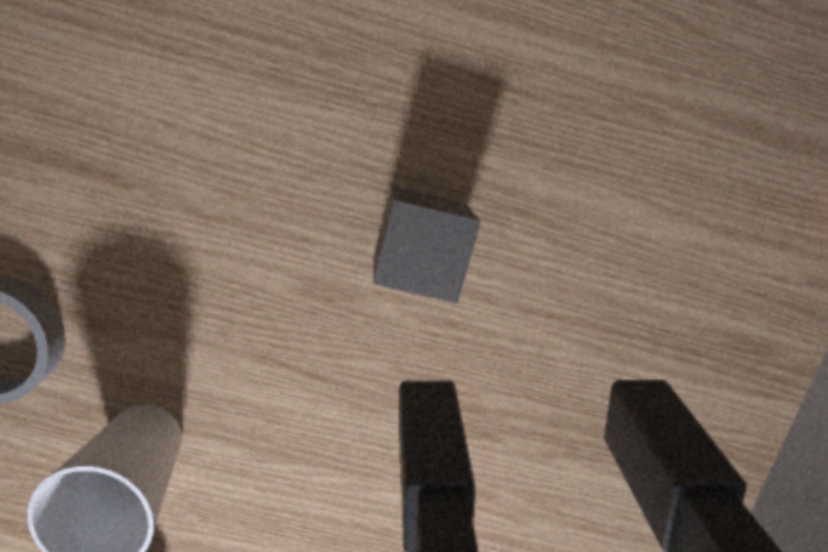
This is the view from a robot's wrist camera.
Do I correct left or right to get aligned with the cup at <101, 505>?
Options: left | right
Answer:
left
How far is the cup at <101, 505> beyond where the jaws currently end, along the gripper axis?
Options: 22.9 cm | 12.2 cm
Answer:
22.9 cm
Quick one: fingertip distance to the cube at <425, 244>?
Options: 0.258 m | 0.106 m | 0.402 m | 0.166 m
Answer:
0.258 m
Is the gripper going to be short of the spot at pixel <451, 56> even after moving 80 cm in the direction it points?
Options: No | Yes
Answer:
No
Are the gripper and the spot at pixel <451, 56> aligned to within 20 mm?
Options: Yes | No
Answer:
No
